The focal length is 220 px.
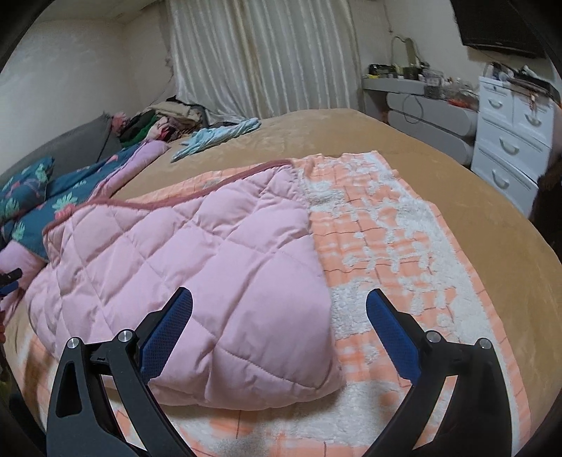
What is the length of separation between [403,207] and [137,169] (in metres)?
1.313

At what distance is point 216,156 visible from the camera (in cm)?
81.8

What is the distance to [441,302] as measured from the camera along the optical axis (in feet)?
0.593

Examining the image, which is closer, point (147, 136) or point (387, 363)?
point (387, 363)

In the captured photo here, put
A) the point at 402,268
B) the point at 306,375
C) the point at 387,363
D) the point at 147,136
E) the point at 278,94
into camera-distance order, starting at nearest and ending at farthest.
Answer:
the point at 306,375 < the point at 387,363 < the point at 402,268 < the point at 147,136 < the point at 278,94

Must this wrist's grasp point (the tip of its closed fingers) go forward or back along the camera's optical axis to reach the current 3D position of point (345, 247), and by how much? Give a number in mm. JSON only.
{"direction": "forward", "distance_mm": 154}

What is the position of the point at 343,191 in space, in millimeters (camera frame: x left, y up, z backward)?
(-122, 76, -394)

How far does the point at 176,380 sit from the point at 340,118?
121.7 centimetres

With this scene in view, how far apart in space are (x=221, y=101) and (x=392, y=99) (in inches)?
75.42

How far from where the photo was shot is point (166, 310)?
87 millimetres

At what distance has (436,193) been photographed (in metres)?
0.337

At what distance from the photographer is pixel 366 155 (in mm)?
523

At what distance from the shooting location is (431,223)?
278 mm

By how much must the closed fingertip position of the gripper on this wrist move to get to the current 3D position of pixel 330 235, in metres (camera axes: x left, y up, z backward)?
(-0.073, 0.030, -0.179)

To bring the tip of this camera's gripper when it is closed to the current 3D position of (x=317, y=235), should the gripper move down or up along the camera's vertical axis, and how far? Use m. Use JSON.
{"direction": "up", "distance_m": 0.030}

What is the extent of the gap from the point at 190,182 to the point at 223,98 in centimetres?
217.3

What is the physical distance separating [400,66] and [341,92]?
844 millimetres

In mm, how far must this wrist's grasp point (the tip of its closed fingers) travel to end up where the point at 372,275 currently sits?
153

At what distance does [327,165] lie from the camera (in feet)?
1.665

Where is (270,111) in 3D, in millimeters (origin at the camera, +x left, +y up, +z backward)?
(107, 1470, -2359)

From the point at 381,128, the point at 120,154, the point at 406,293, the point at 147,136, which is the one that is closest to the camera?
the point at 406,293

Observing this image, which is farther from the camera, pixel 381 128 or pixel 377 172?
pixel 381 128

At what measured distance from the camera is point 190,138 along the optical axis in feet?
4.495

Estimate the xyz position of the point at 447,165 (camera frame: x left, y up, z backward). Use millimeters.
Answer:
(-451, 177, -427)

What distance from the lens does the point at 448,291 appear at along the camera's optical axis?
7.39 inches

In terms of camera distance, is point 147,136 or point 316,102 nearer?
point 147,136

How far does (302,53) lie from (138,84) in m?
2.232
